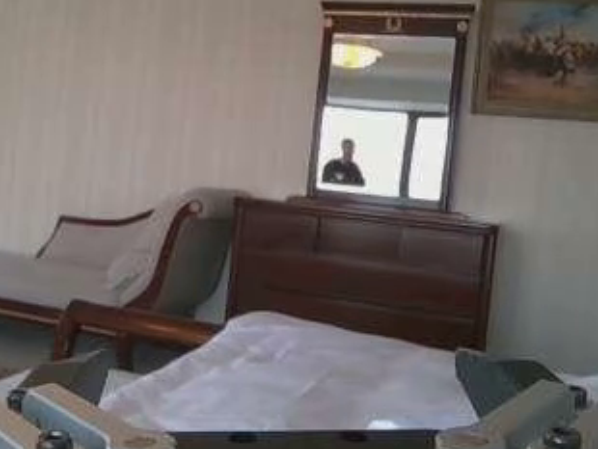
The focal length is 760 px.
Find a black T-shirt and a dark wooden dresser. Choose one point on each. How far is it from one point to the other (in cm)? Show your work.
Black T-shirt: pixel (340, 172), depth ≈ 376.4 cm
Dark wooden dresser: pixel (396, 272), depth ≈ 324.2 cm
Offset across the image ≈ 47.1 cm
Depth offset = 376.4 - 324.2 = 52.2 cm
Straight-line distance = √(offset across the image² + depth offset²) = √(47.1² + 52.2²) = 70.3 cm
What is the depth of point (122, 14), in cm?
417.1
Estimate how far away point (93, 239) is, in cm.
407.9
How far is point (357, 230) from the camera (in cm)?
329.5
